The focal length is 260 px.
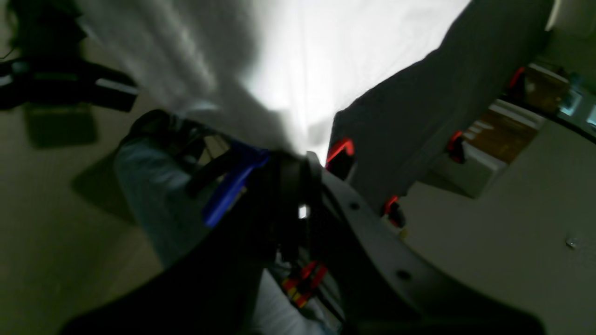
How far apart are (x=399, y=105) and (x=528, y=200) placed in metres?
1.977

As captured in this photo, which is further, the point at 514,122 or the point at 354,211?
the point at 514,122

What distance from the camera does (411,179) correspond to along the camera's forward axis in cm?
57.0

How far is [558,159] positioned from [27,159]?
271.3 centimetres

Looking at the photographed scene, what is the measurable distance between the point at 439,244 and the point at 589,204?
0.949 m

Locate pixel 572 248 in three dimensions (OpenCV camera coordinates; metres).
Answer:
(1.634, 0.479, 1.490)

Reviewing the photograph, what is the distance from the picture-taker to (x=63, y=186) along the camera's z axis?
77.0 centimetres

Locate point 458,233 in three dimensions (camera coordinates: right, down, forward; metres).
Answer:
(1.065, 0.440, 1.696)

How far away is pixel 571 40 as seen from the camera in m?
0.634

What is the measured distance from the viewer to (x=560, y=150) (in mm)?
1732

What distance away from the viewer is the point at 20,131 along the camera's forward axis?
63.6 cm

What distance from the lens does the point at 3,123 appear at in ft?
1.987

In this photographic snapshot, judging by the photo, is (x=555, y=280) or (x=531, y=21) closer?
(x=531, y=21)

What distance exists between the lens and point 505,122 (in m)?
1.697

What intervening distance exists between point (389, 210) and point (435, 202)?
1.559m

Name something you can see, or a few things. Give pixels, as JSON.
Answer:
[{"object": "cloth", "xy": [335, 56]}]

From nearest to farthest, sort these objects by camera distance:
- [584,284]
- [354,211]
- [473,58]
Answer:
[354,211] < [473,58] < [584,284]

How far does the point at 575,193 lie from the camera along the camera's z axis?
5.296 ft
